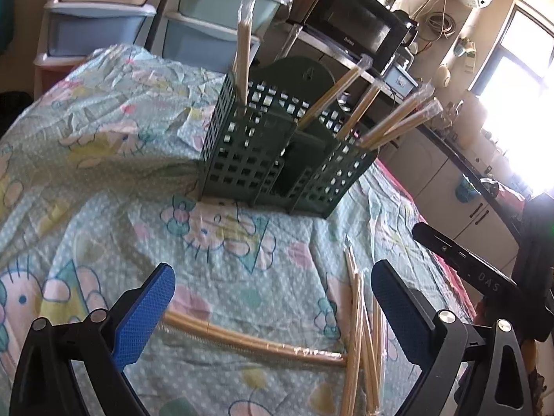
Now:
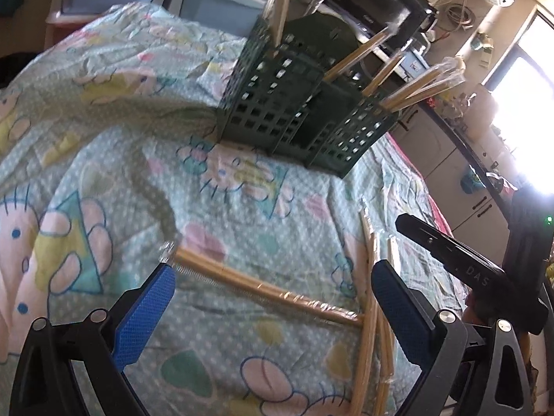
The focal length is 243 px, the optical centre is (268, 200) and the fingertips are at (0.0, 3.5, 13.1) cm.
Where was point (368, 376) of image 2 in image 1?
[353, 410]
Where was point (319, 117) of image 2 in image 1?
[297, 164]
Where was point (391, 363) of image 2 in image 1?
[376, 397]
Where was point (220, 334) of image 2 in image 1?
[208, 383]
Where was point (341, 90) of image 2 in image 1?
[315, 137]
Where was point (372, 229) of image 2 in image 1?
[357, 269]
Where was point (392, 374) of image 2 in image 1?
[377, 407]
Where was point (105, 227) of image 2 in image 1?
[100, 294]
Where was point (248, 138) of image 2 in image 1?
[228, 193]
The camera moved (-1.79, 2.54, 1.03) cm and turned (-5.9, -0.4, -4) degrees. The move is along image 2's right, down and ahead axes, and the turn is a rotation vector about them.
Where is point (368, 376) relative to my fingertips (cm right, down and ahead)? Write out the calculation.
Same point in image 1: (353, 410)
Lens distortion: too large to triangulate
Depth by eye ≈ 13.3 cm
Right of the camera ≈ 7.4 cm
Down from the camera ≈ 13.0 cm
Offset = (right, down, depth) − fingertips = (7.4, 13.0, 13.3) − (0.0, 3.5, 13.1) = (7.4, 9.5, 0.2) cm
Would the fingertips close on that exact spot? no
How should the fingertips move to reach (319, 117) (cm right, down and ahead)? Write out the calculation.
Same point in image 1: (297, 164)
Lens distortion: too large to triangulate
Depth by eye ≈ 23.0 cm
Right of the camera ≈ 5.1 cm
Down from the camera ≈ -8.4 cm
Offset = (right, down, depth) − fingertips = (5.1, -8.4, 23.0) − (0.0, 3.5, 13.1) = (5.1, -11.9, 9.9) cm
Would the fingertips close on that exact spot? no
